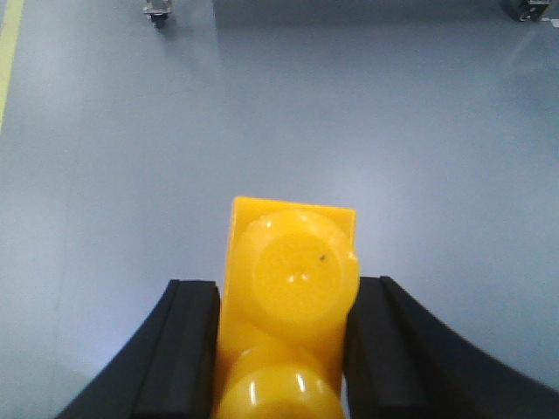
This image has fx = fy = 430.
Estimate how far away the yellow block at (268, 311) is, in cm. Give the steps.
True size ≈ 2.9 cm
Opposite edges: (222, 307), (345, 320)
Size in the image = √((345 − 222)² + (320 − 307)²) = 124 px
Depth = focal length × true size / size in the image = 430 × 2.9 / 124 = 10.1 cm
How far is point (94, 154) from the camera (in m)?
1.266
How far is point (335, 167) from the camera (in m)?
1.343
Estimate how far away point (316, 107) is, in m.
1.444
